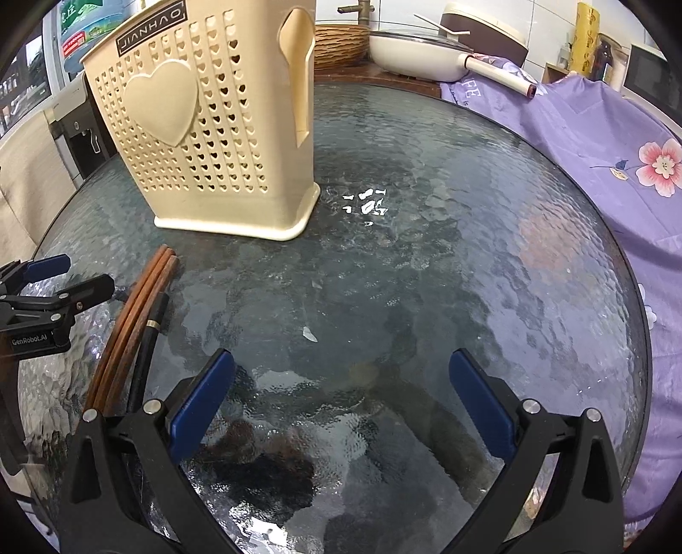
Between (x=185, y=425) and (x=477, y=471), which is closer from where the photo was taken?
(x=185, y=425)

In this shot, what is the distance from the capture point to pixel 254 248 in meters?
0.161

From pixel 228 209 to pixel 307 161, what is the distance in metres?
0.059

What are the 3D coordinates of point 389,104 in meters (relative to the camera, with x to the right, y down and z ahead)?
(0.078, -0.277, 0.354)

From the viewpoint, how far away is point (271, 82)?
8.5 centimetres

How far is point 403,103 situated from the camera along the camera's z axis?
362 millimetres

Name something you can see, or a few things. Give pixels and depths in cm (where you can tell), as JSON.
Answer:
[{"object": "white pan", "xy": [418, 56], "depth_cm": 43.1}, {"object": "black chopstick", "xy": [149, 337], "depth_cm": 11.4}, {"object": "cream perforated utensil holder", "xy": [213, 141], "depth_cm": 11.0}, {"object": "purple floral cloth", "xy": [597, 128]}, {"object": "round textured glass table", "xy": [469, 256]}]

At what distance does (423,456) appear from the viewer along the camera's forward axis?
91mm

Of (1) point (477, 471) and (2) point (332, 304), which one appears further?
(2) point (332, 304)

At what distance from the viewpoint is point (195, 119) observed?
0.098 metres

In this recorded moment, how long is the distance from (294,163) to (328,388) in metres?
0.117

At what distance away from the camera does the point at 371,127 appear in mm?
282

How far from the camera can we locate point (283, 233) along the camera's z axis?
159mm

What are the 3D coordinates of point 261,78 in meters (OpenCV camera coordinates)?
(-0.033, -0.081, 0.081)

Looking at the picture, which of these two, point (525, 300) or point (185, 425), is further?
point (525, 300)

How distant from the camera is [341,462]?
90 millimetres

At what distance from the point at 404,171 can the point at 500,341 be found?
0.537 ft

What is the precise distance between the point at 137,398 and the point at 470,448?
0.542 feet
